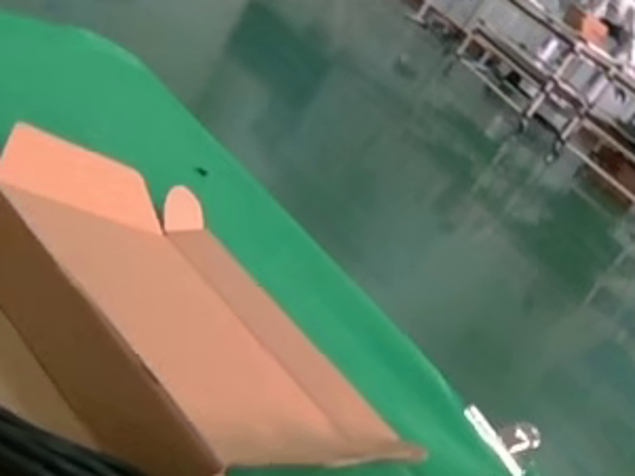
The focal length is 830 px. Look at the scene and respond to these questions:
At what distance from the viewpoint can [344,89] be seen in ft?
13.872

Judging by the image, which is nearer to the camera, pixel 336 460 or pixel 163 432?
pixel 163 432

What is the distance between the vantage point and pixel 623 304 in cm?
361.2

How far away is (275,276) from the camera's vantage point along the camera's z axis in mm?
698

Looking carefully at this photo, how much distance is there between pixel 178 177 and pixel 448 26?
19.418ft

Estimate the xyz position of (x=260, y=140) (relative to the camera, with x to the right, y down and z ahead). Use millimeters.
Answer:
(-213, -377, 3245)

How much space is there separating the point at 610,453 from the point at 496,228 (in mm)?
1415

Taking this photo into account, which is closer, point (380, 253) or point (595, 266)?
point (380, 253)

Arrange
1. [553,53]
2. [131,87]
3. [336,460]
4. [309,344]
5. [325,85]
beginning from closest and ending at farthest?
[336,460] < [309,344] < [131,87] < [325,85] < [553,53]

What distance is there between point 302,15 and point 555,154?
1804 mm

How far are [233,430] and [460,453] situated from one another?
236 millimetres

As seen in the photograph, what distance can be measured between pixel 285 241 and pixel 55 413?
34.2cm

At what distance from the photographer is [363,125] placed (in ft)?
12.947

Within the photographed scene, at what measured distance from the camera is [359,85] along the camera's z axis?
173.82 inches

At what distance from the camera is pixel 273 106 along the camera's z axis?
3.605m

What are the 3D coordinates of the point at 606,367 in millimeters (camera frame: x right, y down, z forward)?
(1067, 480, 2953)

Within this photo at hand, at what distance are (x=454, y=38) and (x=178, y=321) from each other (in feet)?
19.952

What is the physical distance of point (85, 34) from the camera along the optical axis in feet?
2.978

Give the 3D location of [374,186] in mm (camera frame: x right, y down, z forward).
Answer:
(237, -211, 3396)

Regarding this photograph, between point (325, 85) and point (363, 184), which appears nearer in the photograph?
point (363, 184)

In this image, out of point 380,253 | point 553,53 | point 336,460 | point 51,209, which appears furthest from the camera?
point 553,53

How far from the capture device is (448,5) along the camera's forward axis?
6.370 m

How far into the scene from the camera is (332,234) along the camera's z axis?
2853mm
